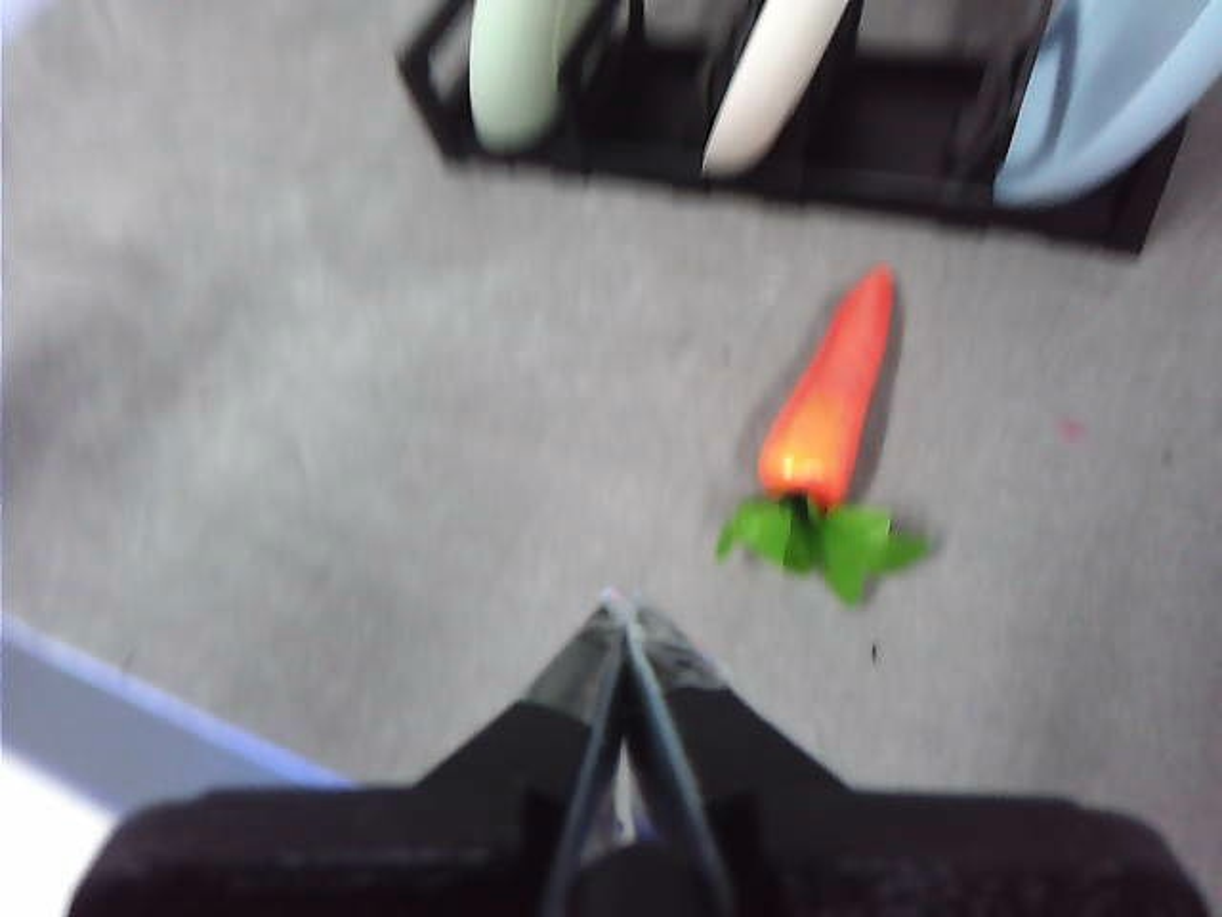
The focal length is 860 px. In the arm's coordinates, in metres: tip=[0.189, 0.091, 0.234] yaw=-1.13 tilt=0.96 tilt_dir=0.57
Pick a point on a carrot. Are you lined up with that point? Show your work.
Carrot: at (808, 457)
Where the gripper would land if it went straight down: (731, 854)
Error right in the picture ≈ 0.044 m
Error up in the picture ≈ 0.143 m
Picture right, in the arm's axes = (cos(yaw), sin(yaw)) = (cos(-1.13), sin(-1.13)) = (0.427, -0.904)
Picture up, in the arm's axes = (-sin(yaw), cos(yaw)) = (0.904, 0.427)
Move = error right × picture right + error up × picture up = 0.044 × (0.427, -0.904) + 0.143 × (0.904, 0.427) = (0.148, 0.021) m
Target = tip + move = (0.189, 0.091) + (0.148, 0.021) = (0.337, 0.112) m
Distance to move = √(0.148² + 0.021²) = 0.149 m
Lined up (within 0.02 m)? 0.149 ≥ 0.02, so no
